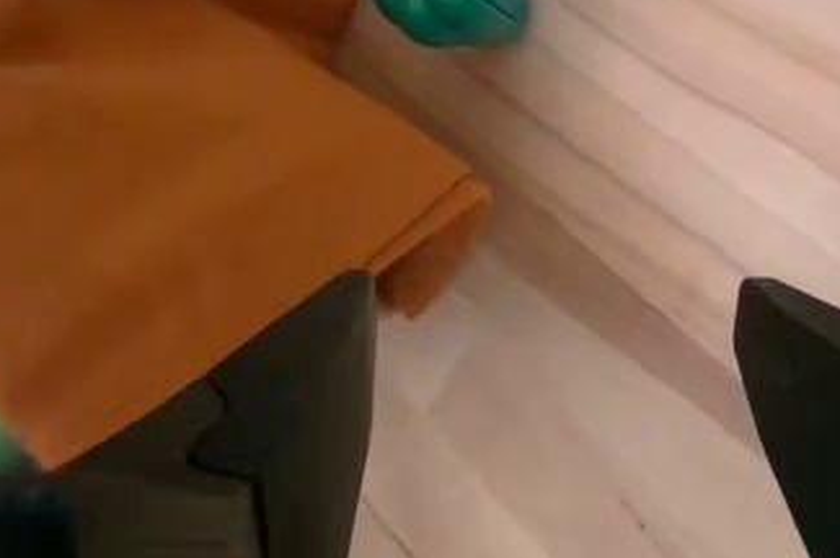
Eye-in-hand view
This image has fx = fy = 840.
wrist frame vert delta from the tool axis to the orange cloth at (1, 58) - Up by 0.016 metres
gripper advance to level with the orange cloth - 0.082 metres
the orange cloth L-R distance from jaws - Left by 0.114 metres
